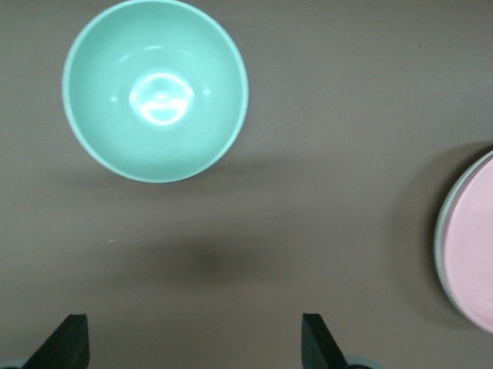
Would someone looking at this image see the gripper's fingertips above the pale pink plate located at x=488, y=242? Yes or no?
No
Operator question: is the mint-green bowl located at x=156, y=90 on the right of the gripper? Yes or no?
No
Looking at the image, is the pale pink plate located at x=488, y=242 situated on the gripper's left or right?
Right
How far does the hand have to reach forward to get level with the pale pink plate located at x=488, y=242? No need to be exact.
19 cm
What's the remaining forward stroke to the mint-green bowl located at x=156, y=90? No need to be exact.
16 cm
